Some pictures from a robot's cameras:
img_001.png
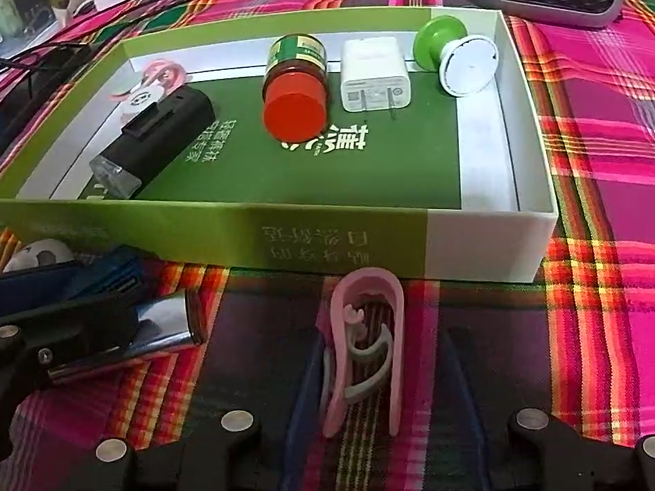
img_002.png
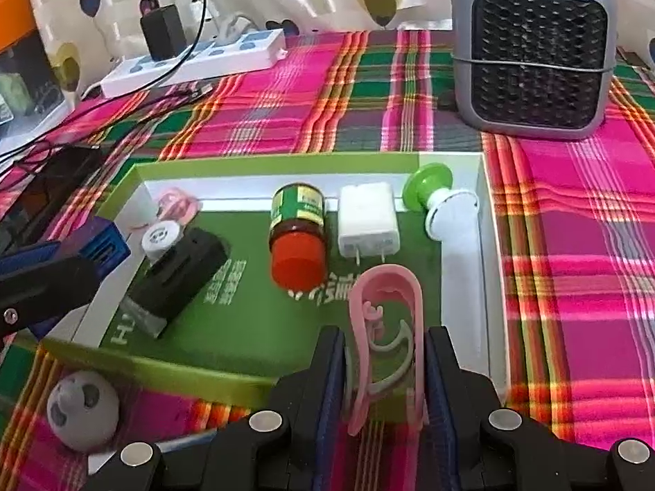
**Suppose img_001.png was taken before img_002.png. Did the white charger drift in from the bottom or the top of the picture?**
the top

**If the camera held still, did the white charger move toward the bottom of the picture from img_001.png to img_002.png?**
yes

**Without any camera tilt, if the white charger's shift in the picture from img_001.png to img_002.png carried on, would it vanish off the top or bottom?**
bottom

